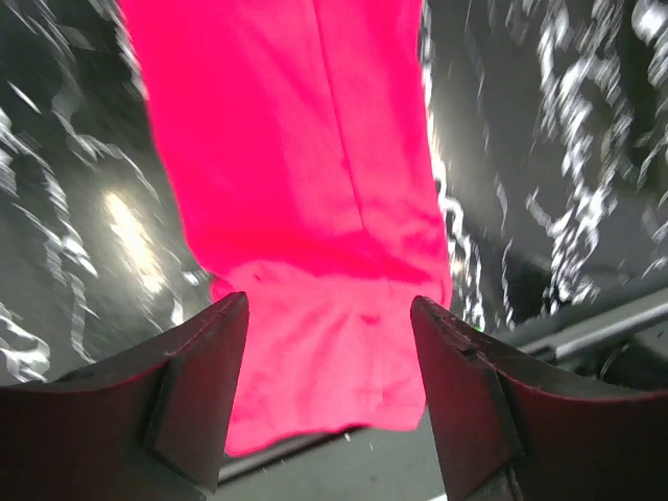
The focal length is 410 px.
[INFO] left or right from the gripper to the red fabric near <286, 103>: left
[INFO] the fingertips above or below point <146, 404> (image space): above
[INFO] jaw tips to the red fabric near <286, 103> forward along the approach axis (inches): 6.9
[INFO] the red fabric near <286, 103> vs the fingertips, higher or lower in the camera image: higher
